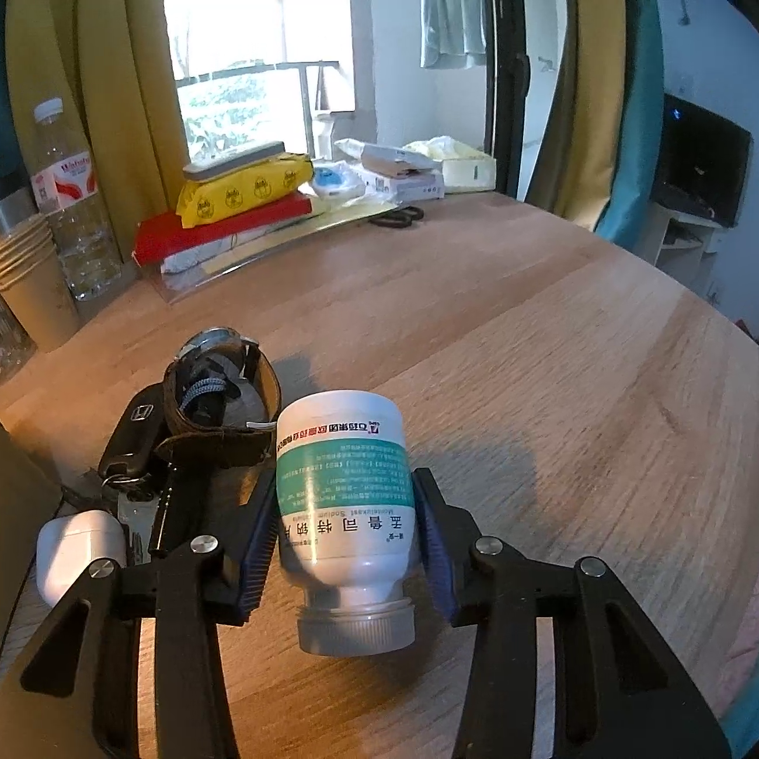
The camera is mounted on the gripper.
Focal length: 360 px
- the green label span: 40mm.
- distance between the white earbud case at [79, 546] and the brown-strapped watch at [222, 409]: 98mm.
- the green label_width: 20mm.
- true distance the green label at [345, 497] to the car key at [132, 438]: 115mm.
